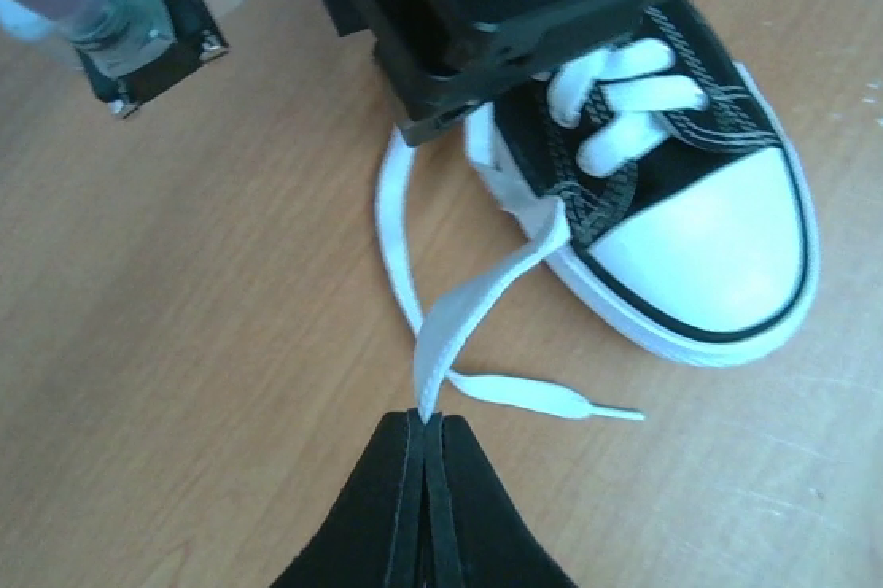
the white toe cap at (715, 256) range from camera = 7.2 inches
estimated width of the white toe cap at (715, 256) = 2.1 inches
